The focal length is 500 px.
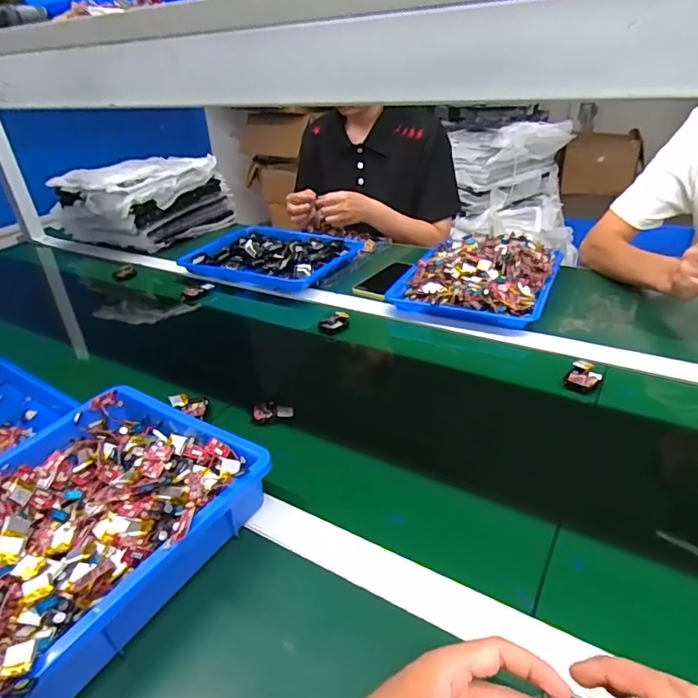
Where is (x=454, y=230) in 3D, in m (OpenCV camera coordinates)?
(0.331, -0.373, 1.567)

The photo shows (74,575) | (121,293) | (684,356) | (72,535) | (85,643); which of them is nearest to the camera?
(85,643)

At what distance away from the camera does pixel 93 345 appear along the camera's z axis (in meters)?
1.55

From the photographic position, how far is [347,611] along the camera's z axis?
397 millimetres

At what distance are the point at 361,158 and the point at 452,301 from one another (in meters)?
0.53

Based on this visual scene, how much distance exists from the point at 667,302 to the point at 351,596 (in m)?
0.83

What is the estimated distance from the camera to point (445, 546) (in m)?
0.57

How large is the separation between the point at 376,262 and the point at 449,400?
0.46 metres

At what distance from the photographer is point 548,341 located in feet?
2.38

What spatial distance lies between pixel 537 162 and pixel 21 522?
1560 mm

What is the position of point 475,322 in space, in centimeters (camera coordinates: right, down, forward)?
(19.2, -4.0, 76.0)

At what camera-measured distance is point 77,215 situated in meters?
1.11

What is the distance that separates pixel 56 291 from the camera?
1329mm

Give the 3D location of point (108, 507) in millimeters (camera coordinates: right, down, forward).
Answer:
(-213, 140, 442)

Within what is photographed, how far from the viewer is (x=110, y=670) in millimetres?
374

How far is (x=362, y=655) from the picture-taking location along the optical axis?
379 mm

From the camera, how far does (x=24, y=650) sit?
0.32 metres

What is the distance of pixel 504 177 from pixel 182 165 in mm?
922

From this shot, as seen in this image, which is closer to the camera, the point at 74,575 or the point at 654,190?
the point at 74,575

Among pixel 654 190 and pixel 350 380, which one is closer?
pixel 654 190

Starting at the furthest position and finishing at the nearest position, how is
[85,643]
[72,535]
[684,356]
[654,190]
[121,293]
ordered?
[121,293]
[654,190]
[684,356]
[72,535]
[85,643]

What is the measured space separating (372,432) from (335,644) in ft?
2.95

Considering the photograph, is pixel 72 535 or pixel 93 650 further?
pixel 72 535
